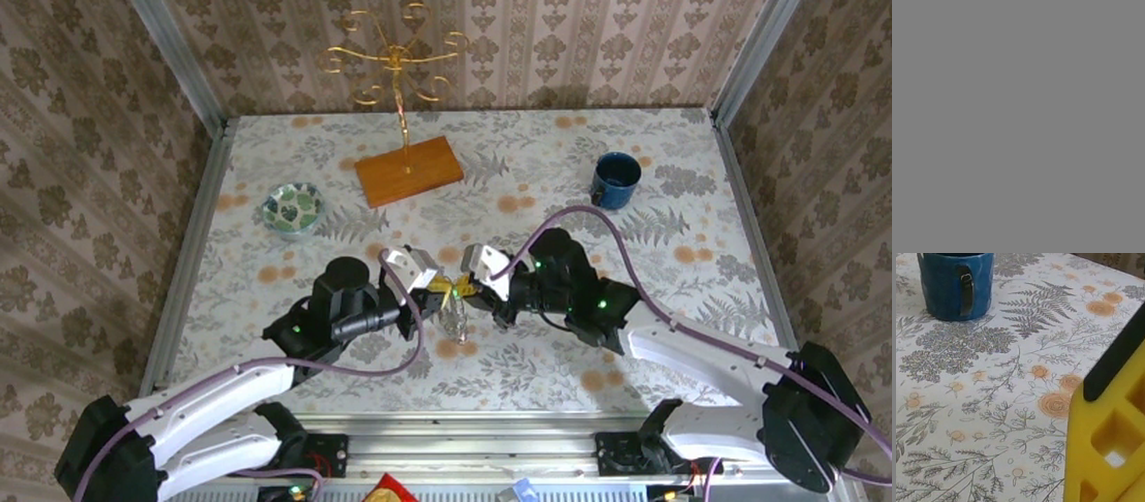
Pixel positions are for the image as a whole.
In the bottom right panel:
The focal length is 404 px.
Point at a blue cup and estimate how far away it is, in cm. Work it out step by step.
Pixel: (954, 273)
Edges: (920, 274), (992, 274)
Span in pixels = 992 - 920 = 72 px
Physical span ≈ 8.3 cm
Depth = focal length × physical span / span in pixels = 404 × 8.3 / 72 = 46.6 cm
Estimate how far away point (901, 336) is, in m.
0.467
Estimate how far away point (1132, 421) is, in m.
0.092
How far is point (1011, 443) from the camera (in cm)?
36.8
